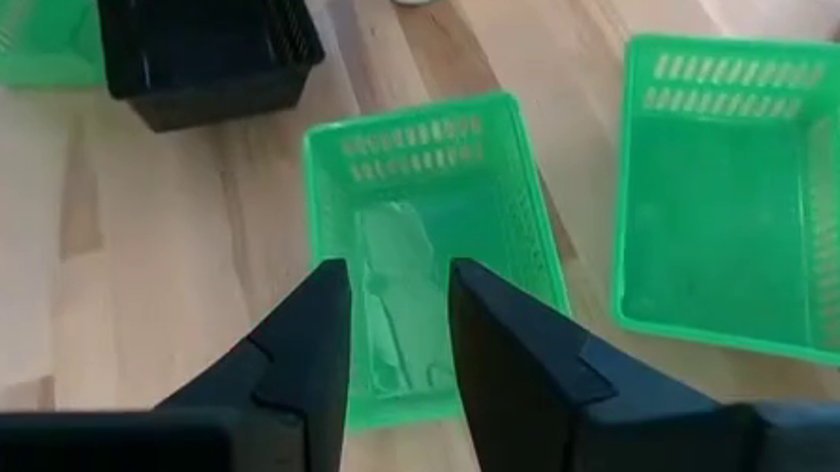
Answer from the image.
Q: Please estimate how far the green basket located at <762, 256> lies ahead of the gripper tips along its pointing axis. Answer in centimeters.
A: I'd say 18.3 cm.
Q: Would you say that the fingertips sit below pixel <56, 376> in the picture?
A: No.
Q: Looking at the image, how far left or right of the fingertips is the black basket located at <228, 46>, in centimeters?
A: Estimate: 8.9 cm to the left.
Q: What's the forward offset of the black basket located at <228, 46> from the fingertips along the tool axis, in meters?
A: Around 0.320 m forward.
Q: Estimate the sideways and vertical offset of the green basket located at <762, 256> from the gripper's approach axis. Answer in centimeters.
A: Move the gripper 20.5 cm to the right and 9.0 cm down.
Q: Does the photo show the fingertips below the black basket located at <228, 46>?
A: Yes.
